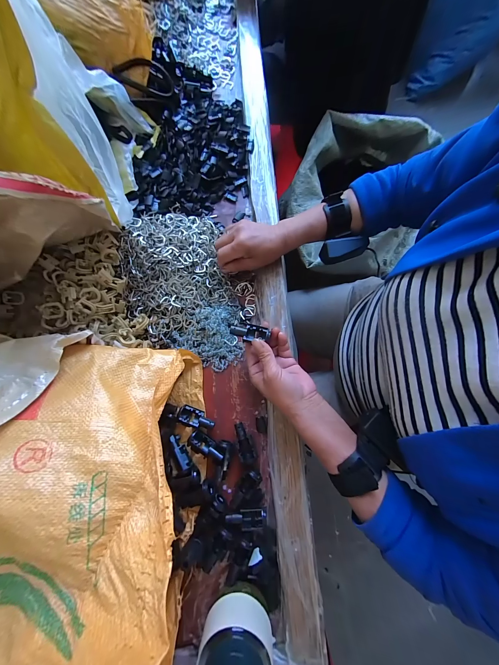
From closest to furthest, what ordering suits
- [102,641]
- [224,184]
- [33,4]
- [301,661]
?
[102,641]
[33,4]
[301,661]
[224,184]

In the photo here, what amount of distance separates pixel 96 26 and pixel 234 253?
41.2 centimetres

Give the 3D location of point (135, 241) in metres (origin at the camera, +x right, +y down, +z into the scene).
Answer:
(-0.178, -0.143, 0.388)

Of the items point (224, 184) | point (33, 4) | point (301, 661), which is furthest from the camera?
point (224, 184)

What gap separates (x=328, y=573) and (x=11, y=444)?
1.195m

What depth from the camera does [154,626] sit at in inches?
6.71

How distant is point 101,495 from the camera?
0.743 feet

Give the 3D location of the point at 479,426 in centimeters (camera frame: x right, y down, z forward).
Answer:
(16.5, 6.8, 17.8)

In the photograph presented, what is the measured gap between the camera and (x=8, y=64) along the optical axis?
20.4cm

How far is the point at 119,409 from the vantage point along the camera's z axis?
0.277 m

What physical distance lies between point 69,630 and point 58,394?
0.191m

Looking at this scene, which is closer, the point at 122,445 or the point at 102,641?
the point at 102,641

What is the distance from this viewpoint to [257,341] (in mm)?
313

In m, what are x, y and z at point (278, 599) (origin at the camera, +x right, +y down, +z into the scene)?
(0.036, 0.337, 0.314)

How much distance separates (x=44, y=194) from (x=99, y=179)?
119 mm

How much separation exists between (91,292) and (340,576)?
1291 mm

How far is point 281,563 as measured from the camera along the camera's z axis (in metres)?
0.313

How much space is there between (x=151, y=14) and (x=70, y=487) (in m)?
0.832

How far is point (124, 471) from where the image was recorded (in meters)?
0.238

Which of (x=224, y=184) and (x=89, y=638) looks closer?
(x=89, y=638)

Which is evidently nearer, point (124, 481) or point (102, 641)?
point (102, 641)

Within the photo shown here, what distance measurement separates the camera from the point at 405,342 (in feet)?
0.792

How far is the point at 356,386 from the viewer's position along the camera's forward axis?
36.7cm
